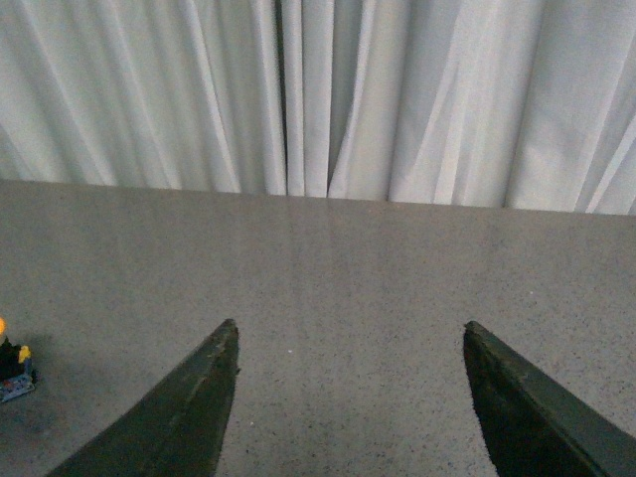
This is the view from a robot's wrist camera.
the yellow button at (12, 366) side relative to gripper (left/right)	Left.
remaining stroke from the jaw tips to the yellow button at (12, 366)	0.169 m.
